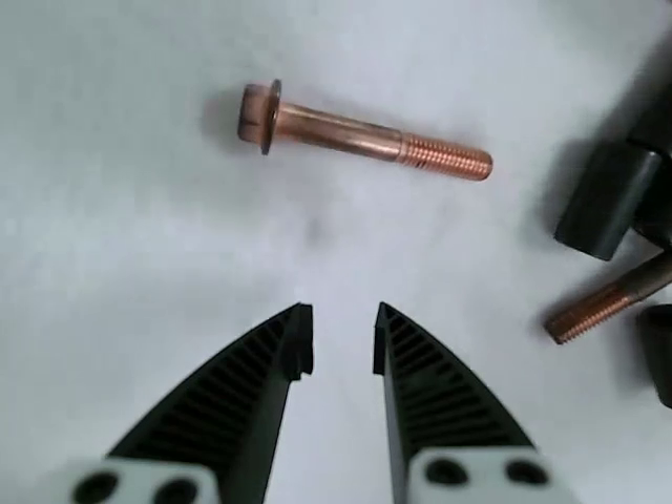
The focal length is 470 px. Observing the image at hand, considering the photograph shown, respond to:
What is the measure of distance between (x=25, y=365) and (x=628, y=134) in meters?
0.210

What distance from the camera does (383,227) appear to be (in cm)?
15.7

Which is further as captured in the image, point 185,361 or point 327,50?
point 185,361

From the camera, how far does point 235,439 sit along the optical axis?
0.086 m

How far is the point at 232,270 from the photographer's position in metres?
0.157

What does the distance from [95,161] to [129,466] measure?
0.103 meters

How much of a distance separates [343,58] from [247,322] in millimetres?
91

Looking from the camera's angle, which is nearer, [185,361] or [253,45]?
[253,45]

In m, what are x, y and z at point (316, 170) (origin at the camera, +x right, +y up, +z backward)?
(-0.006, 0.026, -0.151)

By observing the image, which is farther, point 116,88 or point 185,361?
point 185,361

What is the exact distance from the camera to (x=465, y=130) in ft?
0.496

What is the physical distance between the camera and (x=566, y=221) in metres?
0.150

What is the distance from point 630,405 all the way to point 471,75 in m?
0.136

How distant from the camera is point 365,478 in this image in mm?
179

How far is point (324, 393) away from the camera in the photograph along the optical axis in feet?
0.556

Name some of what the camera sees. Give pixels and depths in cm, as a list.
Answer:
- table [127,210]: 15.0 cm
- nearby sleeve [609,201]: 14.4 cm
- lone bolt [362,138]: 14.0 cm

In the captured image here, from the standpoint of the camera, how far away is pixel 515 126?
5.99 inches

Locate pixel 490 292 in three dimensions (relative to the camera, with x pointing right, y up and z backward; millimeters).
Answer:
(54, -14, -165)
